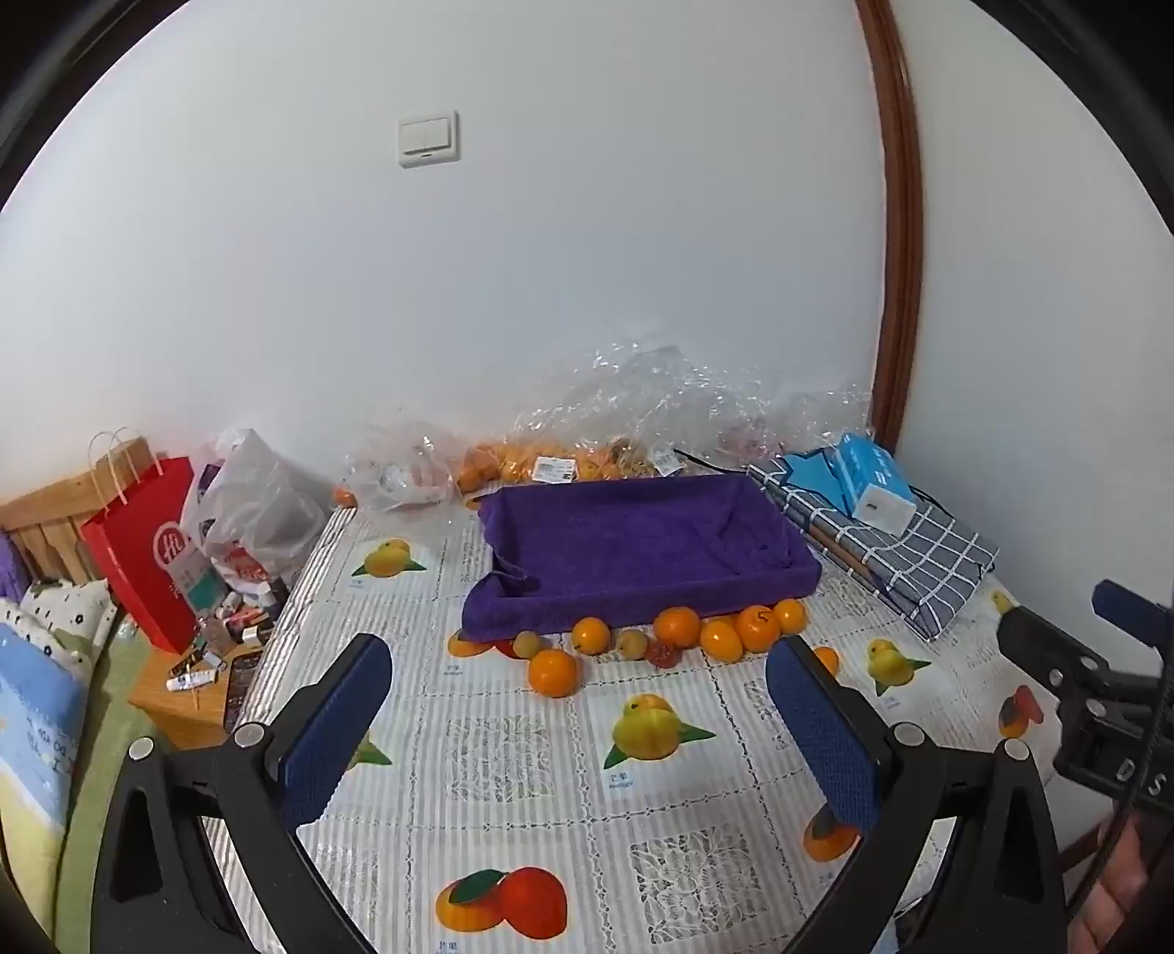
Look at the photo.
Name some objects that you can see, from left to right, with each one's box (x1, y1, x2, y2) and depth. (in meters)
- white plastic bag: [181, 430, 327, 594]; 0.538 m
- clear plastic bag: [346, 420, 462, 512]; 0.485 m
- orange fruit: [447, 630, 492, 658]; 0.387 m
- purple fabric tray: [462, 475, 821, 641]; 0.496 m
- orange fruit: [528, 648, 578, 698]; 0.334 m
- orange fruit: [572, 617, 611, 655]; 0.372 m
- orange fruit: [653, 607, 701, 649]; 0.369 m
- orange fruit: [699, 619, 744, 663]; 0.362 m
- orange fruit: [735, 605, 781, 652]; 0.361 m
- black checkered cloth: [748, 459, 998, 641]; 0.412 m
- orange fruit: [774, 599, 807, 636]; 0.378 m
- clear plastic bag: [776, 382, 875, 454]; 0.701 m
- blue tissue pack: [830, 433, 916, 537]; 0.474 m

